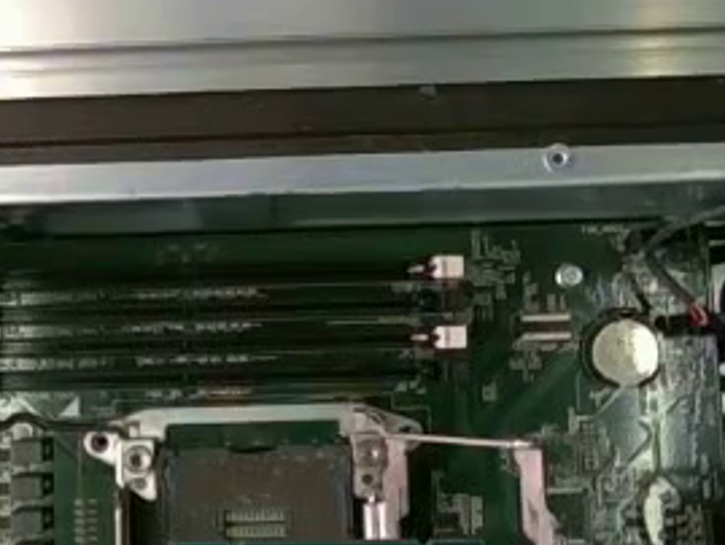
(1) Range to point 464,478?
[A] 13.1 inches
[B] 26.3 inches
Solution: [A]
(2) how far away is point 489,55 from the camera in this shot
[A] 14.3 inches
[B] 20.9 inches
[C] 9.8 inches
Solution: [A]
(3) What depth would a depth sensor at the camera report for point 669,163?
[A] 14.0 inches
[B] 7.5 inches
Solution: [B]
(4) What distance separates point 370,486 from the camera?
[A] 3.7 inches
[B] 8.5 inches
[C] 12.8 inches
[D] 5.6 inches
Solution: [C]
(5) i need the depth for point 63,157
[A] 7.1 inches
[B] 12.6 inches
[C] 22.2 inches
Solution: [A]
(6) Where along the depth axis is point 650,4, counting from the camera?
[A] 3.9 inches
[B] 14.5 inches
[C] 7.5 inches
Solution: [B]
